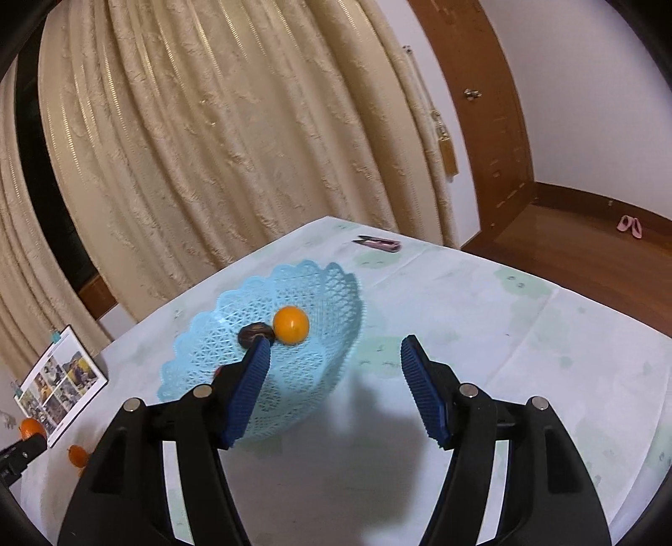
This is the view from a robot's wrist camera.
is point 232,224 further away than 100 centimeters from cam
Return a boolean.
False
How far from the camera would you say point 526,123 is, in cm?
137
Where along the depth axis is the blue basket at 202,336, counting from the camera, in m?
0.27
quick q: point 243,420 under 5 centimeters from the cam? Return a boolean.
False
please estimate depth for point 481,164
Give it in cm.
122
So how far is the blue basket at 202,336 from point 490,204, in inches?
65
